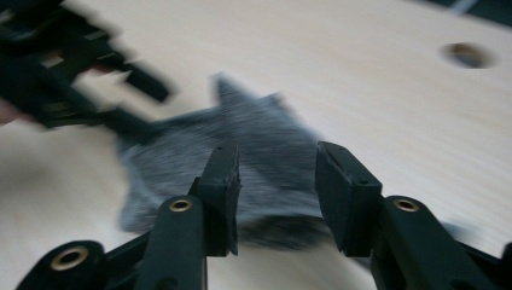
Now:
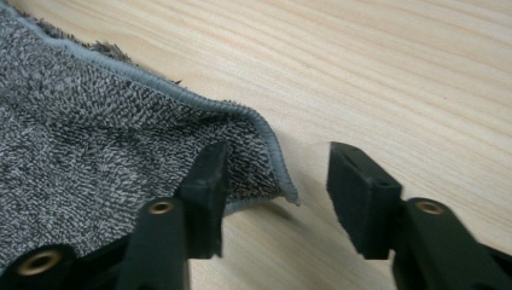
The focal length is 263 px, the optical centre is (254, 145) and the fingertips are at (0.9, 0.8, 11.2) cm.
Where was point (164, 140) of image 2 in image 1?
[326, 225]
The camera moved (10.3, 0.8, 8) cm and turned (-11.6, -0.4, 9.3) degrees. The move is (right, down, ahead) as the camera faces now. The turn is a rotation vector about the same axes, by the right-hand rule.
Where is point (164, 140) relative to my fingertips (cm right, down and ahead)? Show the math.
In image 1: (326, 225)
Lens distortion: small
Corrected for the turn = (326, 225) rotated by (11.6, 0.4, -9.3) degrees = (333, 158)
Parallax in x = 333 − 164 = 169 px
Pixels from centre = 333 − 254 = 79 px
Depth = (focal length × move right − pixels from centre × move ahead) / parallax = (263 × 10.3 − 79 × 8) / 169 = (2708.9 − 632) / 169 = 2076.9 / 169 = 12.3 cm
Right of the camera = (x − centre x) × depth / focal length = (164 − 254) × 12.3 / 263 = -4.2 cm
Down from the camera = (y − centre y) × depth / focal length = (140 − 145) × 12.3 / 263 = -0.2 cm
From the fingertips = (right, down, depth) − fingertips = (-4.2, -0.2, 12.3) − (0.9, 0.8, 11.2) = (-5.1, -1.0, 1.1) cm
Between the fingers? no
